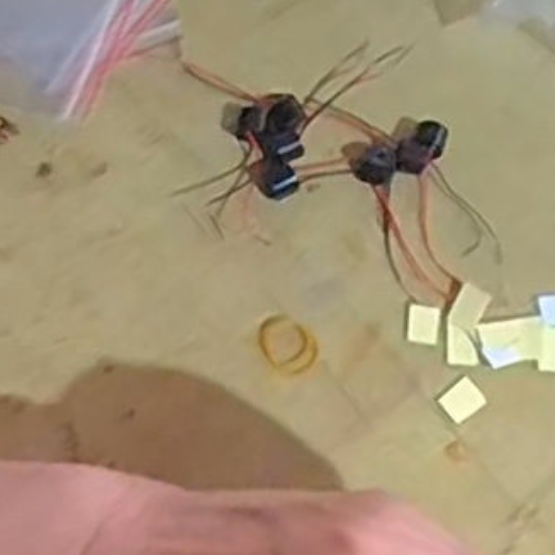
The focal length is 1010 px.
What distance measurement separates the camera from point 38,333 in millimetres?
339

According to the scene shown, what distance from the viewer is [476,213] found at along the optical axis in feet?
1.203

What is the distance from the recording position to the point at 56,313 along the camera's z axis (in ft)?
1.122

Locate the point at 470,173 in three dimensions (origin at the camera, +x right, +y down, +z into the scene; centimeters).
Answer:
(7.0, -3.8, 37.2)

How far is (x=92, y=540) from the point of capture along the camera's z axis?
258mm

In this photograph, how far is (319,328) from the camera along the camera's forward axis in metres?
0.348

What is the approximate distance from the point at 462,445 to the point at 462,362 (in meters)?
0.027

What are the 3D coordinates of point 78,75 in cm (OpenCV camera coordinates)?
(-7.5, -7.7, 37.3)

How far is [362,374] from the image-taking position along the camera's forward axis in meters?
0.345

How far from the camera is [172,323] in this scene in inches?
13.42

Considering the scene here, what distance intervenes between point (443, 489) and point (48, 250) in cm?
15.5

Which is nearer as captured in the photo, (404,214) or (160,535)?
(160,535)

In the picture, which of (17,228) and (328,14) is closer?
(17,228)

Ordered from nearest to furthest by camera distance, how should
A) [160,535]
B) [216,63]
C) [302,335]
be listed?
[160,535] < [302,335] < [216,63]

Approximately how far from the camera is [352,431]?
0.339m

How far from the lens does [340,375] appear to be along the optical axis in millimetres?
345

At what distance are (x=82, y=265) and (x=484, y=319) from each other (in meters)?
0.139

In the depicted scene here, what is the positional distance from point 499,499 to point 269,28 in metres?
0.192

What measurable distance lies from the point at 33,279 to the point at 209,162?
0.077 meters

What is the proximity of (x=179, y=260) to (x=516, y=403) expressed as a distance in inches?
4.80

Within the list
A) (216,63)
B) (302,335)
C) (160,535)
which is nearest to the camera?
(160,535)

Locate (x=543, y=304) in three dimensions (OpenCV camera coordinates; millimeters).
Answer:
(91, 9, 357)
